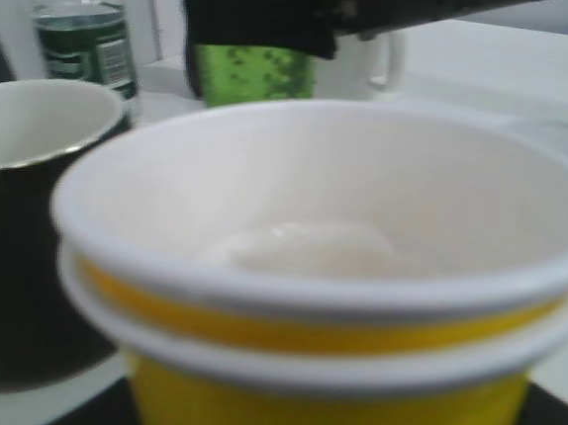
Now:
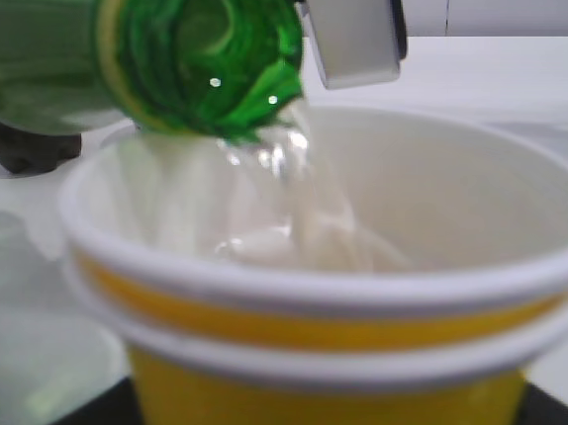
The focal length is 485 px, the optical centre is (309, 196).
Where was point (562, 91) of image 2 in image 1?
out of view
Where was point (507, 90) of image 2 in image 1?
out of view
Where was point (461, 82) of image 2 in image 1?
out of view
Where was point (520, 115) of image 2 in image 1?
out of view
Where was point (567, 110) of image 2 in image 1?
out of view
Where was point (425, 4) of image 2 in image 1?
out of view
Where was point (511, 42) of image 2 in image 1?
out of view
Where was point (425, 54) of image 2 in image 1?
out of view
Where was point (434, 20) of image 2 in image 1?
out of view
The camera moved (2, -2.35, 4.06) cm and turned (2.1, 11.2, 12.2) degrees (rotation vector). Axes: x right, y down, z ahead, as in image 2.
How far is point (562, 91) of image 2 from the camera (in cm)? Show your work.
In image 1: out of view, so can't triangulate
Depth ≈ 41.4 cm
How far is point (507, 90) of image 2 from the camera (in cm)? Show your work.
In image 1: out of view, so can't triangulate
Depth ≈ 42.4 cm
